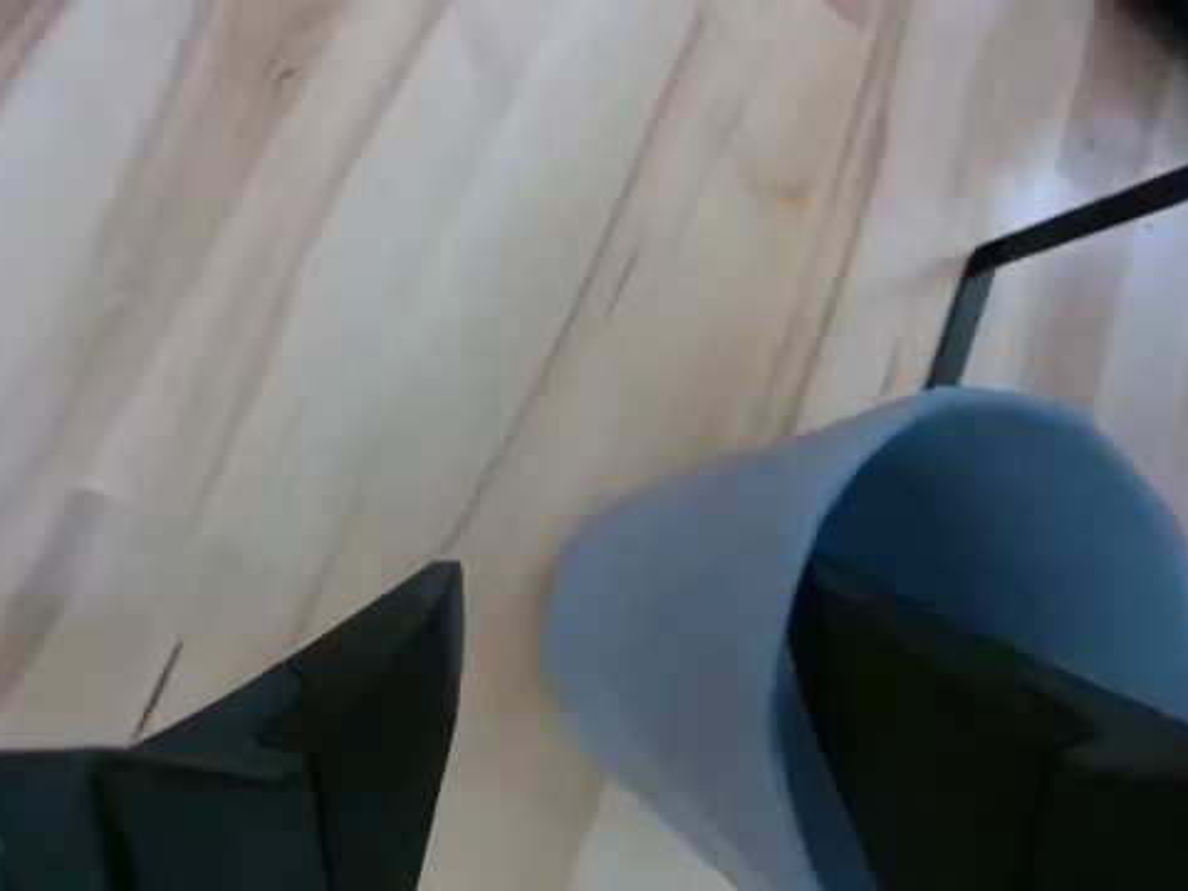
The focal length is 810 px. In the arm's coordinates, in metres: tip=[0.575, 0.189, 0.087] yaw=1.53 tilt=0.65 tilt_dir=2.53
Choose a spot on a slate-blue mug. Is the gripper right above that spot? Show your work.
Slate-blue mug: pixel (986, 570)
Where the gripper would land: (471, 598)
Offset right in the image ~ 0.077 m
Offset up in the image ~ 0.004 m
Image right, in the arm's axes = (cos(yaw), sin(yaw)) = (cos(1.53), sin(1.53)) = (0.041, 0.999)
Image up, in the arm's axes = (-sin(yaw), cos(yaw)) = (-0.999, 0.041)
Move = offset right * image right + offset up * image up = 0.077 * (0.041, 0.999) + 0.004 * (-0.999, 0.041) = (-0.001, 0.077) m
Target = tip + move = (0.575, 0.189) + (-0.001, 0.077) = (0.574, 0.266) m
Length of the move = sqrt((-0.001)**2 + 0.077**2) = 0.077 m
Lined up (within 0.02 m)? 0.077 >= 0.02, so no
